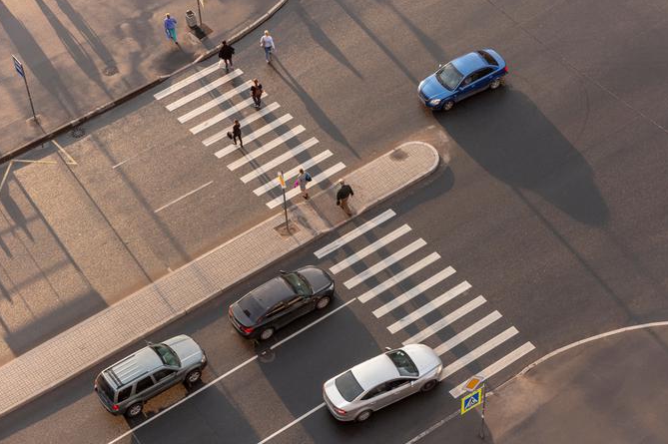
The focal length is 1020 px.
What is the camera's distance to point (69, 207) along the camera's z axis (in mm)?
43307

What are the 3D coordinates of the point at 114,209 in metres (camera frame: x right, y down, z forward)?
(-9.31, -0.55, 43.15)

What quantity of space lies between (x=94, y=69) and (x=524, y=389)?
25.7 m

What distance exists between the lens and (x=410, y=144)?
45.2 metres

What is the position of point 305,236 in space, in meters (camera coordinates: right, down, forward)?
(-1.19, 0.62, 41.97)

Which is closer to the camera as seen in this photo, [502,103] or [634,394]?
[634,394]

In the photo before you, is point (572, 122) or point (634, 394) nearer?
point (634, 394)

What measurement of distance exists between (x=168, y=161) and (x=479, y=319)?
1552 centimetres

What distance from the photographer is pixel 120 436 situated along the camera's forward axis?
3612 centimetres

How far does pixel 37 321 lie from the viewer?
130ft

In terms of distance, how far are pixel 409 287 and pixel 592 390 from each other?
26.1 feet

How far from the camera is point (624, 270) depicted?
40567 millimetres

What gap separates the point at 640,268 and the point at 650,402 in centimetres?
616

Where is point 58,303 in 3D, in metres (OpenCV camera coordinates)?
(-10.86, 3.23, 40.12)

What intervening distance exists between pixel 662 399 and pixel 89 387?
20.9 meters

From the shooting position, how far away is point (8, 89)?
48121mm

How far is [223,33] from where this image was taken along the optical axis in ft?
166

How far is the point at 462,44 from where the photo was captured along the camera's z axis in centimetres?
4960

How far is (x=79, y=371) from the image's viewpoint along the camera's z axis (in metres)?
37.8

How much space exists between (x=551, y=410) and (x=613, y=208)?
1033cm
